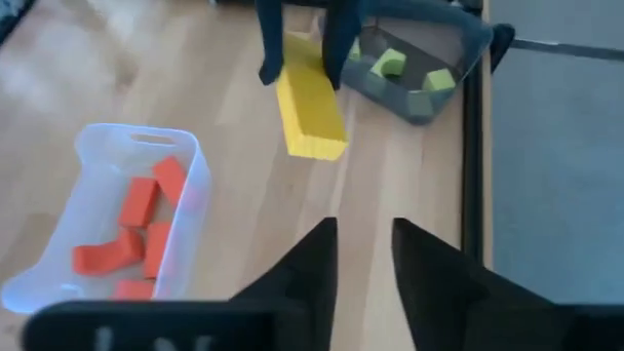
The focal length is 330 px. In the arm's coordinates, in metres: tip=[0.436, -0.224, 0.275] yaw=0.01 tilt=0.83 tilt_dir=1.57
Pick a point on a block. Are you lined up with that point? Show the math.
Block: at (309, 98)
Where the gripper would land if lowered vertically: (332, 319)
Error right in the picture ≈ -0.018 m
Error up in the picture ≈ 0.072 m
Picture right, in the arm's axes = (cos(yaw), sin(yaw)) = (cos(0.01), sin(0.01)) = (1.000, 0.010)
Picture up, in the arm's axes = (-sin(yaw), cos(yaw)) = (-0.010, 1.000)
Move = error right × picture right + error up × picture up = -0.018 × (1.000, 0.010) + 0.072 × (-0.010, 1.000) = (-0.019, 0.072) m
New position = tip + move = (0.436, -0.224) + (-0.019, 0.072) = (0.417, -0.152) m
Distance to move = √((-0.019)² + 0.072²) = 0.074 m
Lined up (within 0.02 m)? 0.074 ≥ 0.02, so no
